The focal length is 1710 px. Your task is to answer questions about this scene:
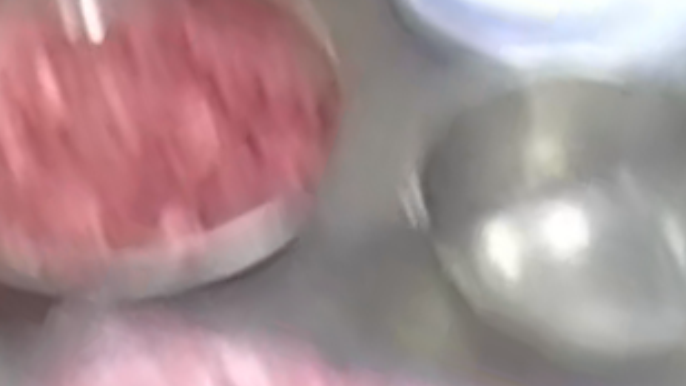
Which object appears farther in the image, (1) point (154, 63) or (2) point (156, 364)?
(1) point (154, 63)

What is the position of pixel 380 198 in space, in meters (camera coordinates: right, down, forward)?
(0.015, 0.002, 0.689)

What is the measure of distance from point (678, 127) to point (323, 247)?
0.156 m

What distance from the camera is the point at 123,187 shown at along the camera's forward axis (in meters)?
0.692

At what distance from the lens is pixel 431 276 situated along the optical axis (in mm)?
643

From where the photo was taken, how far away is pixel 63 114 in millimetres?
705

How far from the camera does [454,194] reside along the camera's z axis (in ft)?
2.360

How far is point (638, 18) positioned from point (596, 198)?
128 millimetres

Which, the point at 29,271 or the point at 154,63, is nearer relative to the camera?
the point at 29,271

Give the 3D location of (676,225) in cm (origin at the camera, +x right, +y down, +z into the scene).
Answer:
(13.4, 1.3, 70.3)

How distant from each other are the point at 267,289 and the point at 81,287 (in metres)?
0.073

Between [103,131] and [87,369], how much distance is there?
119 mm

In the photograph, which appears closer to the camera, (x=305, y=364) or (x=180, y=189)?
(x=305, y=364)

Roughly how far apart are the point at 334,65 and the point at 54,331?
0.171 m

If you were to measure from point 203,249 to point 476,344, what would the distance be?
4.52 inches

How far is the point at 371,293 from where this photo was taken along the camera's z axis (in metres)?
0.651

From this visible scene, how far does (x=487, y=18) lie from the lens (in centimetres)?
77.2

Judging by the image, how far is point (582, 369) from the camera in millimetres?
645

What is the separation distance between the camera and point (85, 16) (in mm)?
758

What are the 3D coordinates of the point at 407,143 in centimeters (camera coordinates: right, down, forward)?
(2.6, -2.1, 71.5)

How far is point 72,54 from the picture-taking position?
730mm
